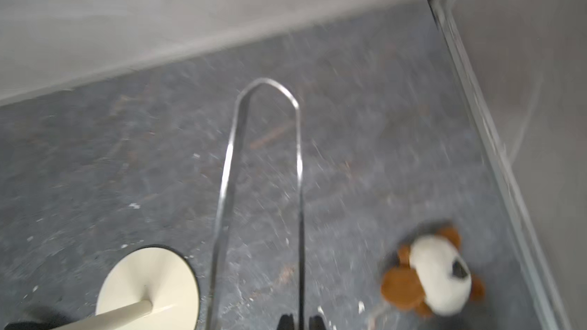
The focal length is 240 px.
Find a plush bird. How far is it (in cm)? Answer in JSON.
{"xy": [431, 284], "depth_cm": 24.7}
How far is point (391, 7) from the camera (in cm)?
36.3
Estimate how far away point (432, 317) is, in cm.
26.9
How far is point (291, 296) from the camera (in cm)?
28.9
